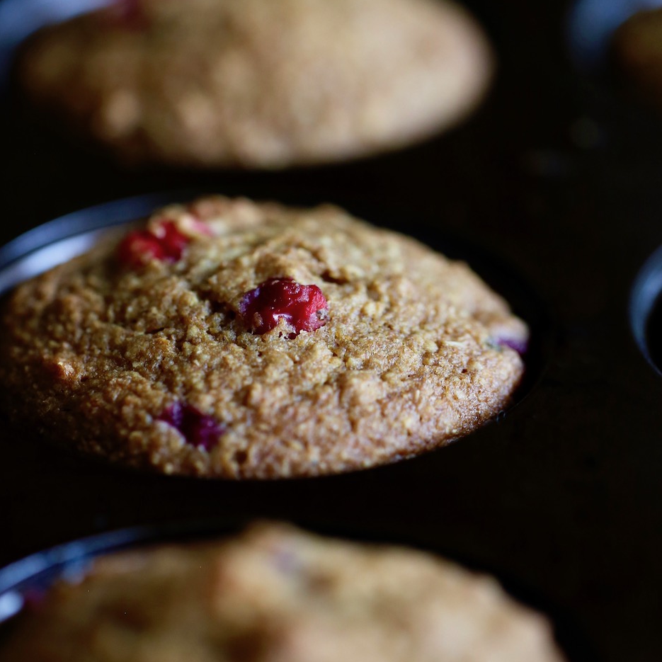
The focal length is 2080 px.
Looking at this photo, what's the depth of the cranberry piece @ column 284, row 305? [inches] Approx. 10.4 in.
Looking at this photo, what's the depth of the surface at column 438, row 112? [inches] Approx. 12.7 in.
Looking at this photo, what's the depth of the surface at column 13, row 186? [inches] Approx. 11.9 in.
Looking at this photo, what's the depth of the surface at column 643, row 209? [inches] Approx. 11.5 in.
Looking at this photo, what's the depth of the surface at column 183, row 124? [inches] Approx. 12.3 in.
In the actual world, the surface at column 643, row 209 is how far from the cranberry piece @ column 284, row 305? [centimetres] Approx. 6.1 cm.
